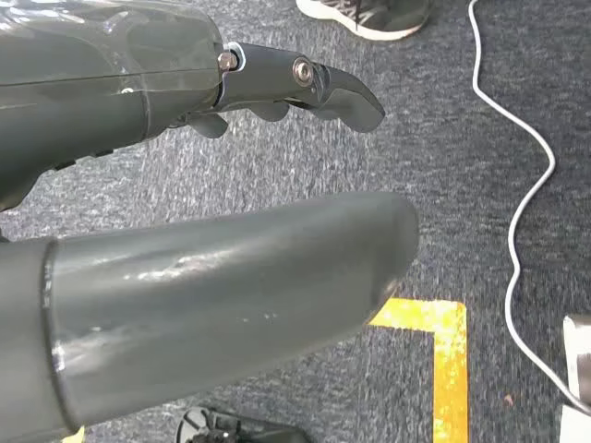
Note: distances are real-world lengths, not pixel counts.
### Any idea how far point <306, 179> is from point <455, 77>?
Roughly 30.3 centimetres.

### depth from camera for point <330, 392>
Roughly 60.1 centimetres.

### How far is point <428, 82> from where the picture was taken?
Roughly 70.3 centimetres.

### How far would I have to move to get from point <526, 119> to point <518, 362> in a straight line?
Roughly 35.9 centimetres.

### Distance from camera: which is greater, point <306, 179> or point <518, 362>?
Point <306, 179>.

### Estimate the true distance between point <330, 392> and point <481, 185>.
Roughly 38.9 centimetres.

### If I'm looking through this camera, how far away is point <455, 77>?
Roughly 69.2 centimetres.

